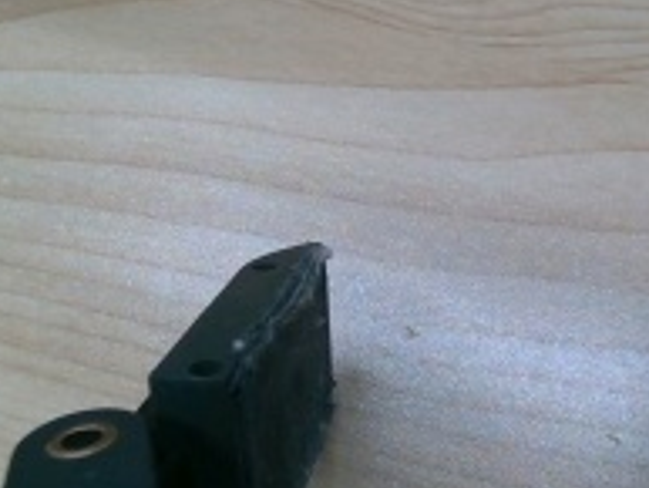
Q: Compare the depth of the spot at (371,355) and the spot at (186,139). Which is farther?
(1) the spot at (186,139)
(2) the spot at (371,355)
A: (1) the spot at (186,139)
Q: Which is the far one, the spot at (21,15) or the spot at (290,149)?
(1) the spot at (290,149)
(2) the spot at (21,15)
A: (2) the spot at (21,15)
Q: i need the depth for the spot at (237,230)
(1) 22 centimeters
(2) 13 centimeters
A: (2) 13 centimeters
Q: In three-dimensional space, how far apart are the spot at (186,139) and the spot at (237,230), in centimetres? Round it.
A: 2 centimeters.
